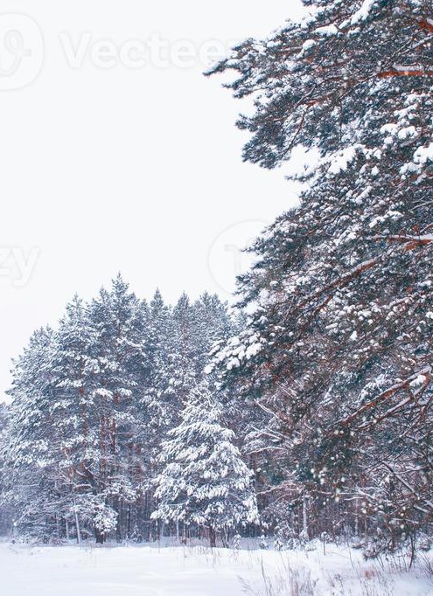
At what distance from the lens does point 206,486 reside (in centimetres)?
2702

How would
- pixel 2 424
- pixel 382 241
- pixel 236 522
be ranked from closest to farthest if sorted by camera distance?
1. pixel 382 241
2. pixel 236 522
3. pixel 2 424

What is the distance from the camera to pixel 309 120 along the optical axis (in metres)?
7.97

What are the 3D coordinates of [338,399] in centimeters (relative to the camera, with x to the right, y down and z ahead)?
(177, 147, 850)

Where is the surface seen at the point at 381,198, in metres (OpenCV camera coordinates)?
(1.91, -1.15, 6.68)

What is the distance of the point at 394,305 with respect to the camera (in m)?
6.93

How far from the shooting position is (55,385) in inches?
1237

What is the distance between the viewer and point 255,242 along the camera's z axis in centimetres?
799

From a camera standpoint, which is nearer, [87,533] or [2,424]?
[87,533]

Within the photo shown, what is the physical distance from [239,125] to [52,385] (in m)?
25.9

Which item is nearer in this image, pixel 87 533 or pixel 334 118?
pixel 334 118

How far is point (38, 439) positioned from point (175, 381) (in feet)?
27.4

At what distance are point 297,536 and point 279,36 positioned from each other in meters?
19.4

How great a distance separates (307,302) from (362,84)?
117 inches

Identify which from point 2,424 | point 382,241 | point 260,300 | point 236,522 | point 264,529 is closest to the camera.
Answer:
point 382,241

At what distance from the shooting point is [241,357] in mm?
7297

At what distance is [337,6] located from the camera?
6638mm

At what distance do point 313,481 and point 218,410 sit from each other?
68.5 feet

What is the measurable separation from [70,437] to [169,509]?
23.0ft

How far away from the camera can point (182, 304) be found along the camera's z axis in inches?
1425

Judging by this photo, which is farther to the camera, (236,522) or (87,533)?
(87,533)

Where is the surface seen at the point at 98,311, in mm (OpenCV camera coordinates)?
(-7055, 798, 34176)

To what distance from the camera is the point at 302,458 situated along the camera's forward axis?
7.49 meters
